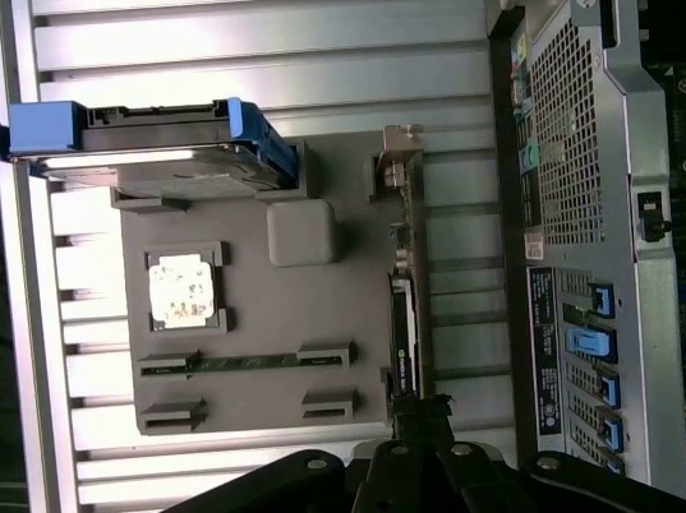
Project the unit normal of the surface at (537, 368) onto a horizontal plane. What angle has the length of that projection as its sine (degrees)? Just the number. 7
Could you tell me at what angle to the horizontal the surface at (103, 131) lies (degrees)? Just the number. 2
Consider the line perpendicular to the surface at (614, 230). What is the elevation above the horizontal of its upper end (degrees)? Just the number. 1
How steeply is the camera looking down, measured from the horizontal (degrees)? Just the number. 85
